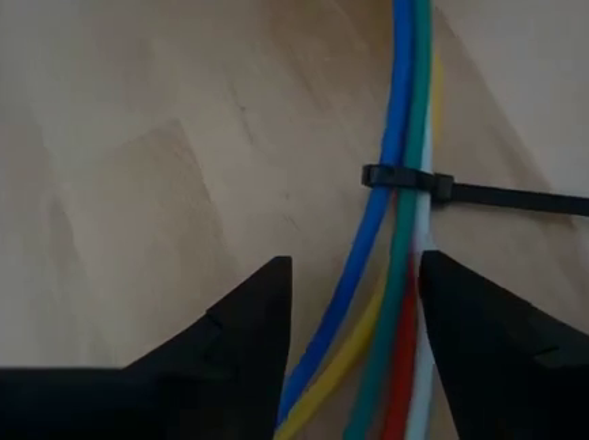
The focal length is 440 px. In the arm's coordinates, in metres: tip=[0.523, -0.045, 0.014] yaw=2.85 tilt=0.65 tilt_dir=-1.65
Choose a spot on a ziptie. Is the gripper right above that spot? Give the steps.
Ziptie: at (408, 181)
Spot straight below the gripper: (355, 277)
Error right in the picture ~ 0.014 m
Error up in the picture ~ 0.023 m
Picture right, in the arm's axes = (cos(yaw), sin(yaw)) = (cos(2.85), sin(2.85)) = (-0.958, 0.287)
Picture up, in the arm's axes = (-sin(yaw), cos(yaw)) = (-0.287, -0.958)
Move = error right * picture right + error up * picture up = 0.014 * (-0.958, 0.287) + 0.023 * (-0.287, -0.958) = (-0.020, -0.018) m
Goal = tip + move = (0.523, -0.045) + (-0.020, -0.018) = (0.503, -0.063) m
Distance to move = sqrt((-0.020)**2 + (-0.018)**2) = 0.027 m
Lined up (within 0.02 m)? 0.027 >= 0.02, so no
